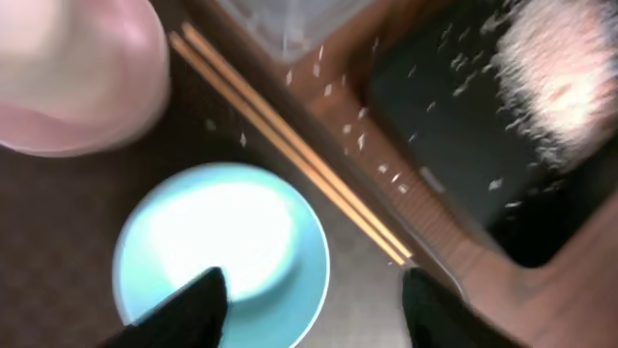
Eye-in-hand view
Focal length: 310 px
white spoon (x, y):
Can't see any white spoon
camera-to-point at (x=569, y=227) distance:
22.7 cm
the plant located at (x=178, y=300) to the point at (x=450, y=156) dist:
No plant in this image
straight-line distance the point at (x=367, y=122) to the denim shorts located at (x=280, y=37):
Not visible
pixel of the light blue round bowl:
(x=217, y=248)
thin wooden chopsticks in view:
Yes
